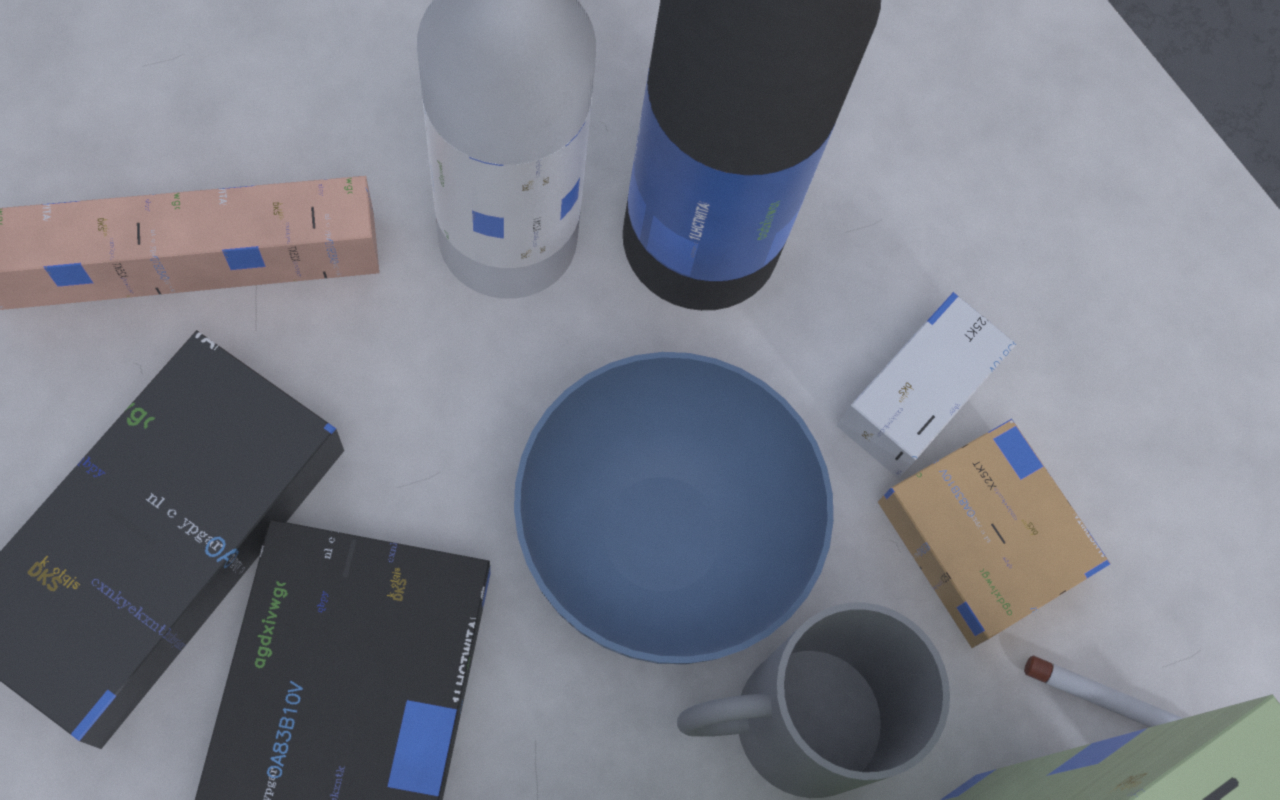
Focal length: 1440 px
Determine the distance from the box at (151, 536) to the bowl at (673, 508). [mm] No need to be exact. Leave out the unit.
Answer:
255
Depth reading at the mug at (837, 703), in mm? No need to be exact. Leave out the unit.
Answer:
714
I need to know if the box at (151, 536) is closer than 1000 mm to the camera. Answer yes or no.
Answer:
yes
Find the depth of the bowl at (673, 508). [mm] No need to be exact. Leave out the unit.
Answer:
740
